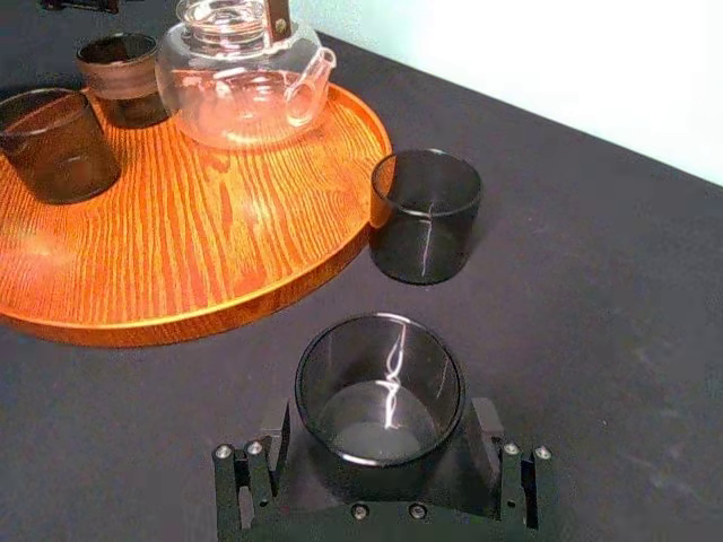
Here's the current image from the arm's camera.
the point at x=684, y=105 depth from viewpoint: 0.34 meters
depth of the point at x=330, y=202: 0.33 meters
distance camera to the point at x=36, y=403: 0.23 meters
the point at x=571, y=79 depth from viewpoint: 0.38 meters
